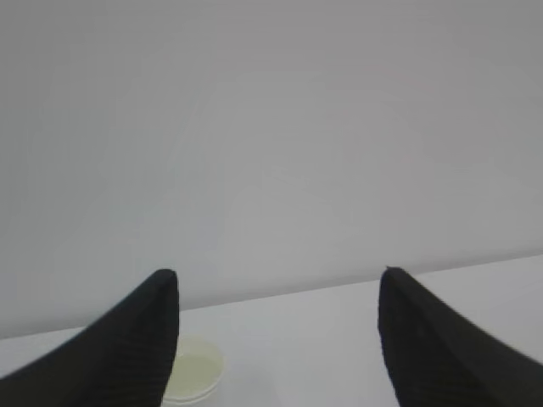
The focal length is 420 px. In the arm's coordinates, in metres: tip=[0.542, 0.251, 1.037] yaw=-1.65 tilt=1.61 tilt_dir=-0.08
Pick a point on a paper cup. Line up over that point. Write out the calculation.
Paper cup: pixel (196, 376)
Where the gripper would land: below the picture
Error right in the picture: about -0.069 m
Error up in the picture: about 0.202 m
Picture right, in the arm's axes = (cos(yaw), sin(yaw)) = (cos(-1.65), sin(-1.65)) = (-0.079, -0.997)
Picture up, in the arm's axes = (-sin(yaw), cos(yaw)) = (0.997, -0.079)
Move = error right * picture right + error up * picture up = -0.069 * (-0.079, -0.997) + 0.202 * (0.997, -0.079) = (0.207, 0.053) m
Target = tip + move = (0.542, 0.251) + (0.207, 0.053) = (0.749, 0.304) m
Distance to move = sqrt(0.207^2 + 0.053^2) = 0.214 m
Already lined up (within 0.02 m)? 0.214 >= 0.02, so no
